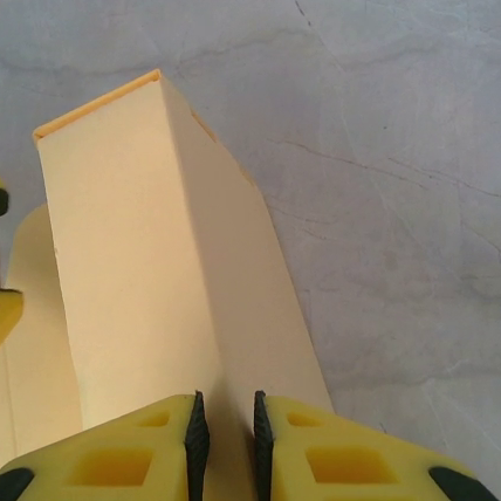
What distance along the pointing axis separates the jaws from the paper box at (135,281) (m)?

Still 0.026 meters.

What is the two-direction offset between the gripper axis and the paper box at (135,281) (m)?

About 0.022 meters left and 0.017 meters up.

